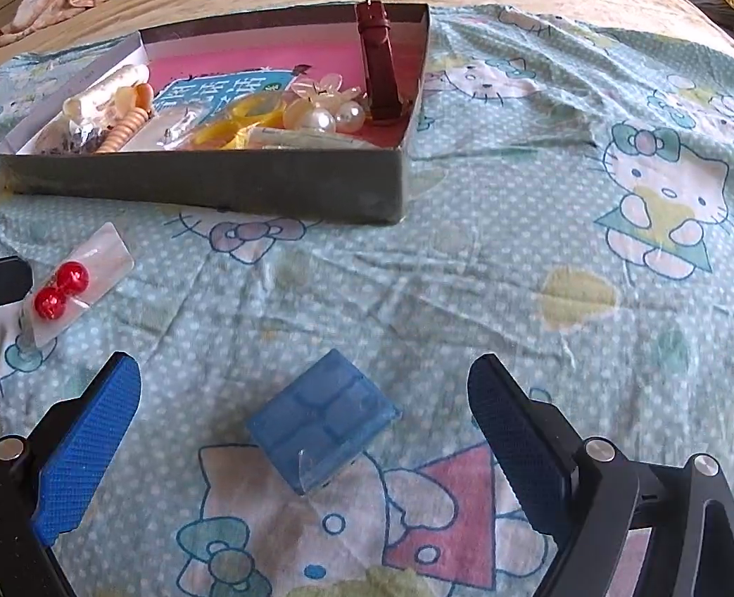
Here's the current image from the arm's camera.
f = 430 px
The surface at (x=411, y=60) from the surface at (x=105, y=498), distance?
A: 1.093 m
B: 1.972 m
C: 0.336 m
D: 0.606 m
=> C: 0.336 m
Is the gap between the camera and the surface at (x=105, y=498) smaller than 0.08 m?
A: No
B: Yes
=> A: No
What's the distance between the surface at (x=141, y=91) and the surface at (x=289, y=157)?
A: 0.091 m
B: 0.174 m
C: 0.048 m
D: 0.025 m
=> B: 0.174 m
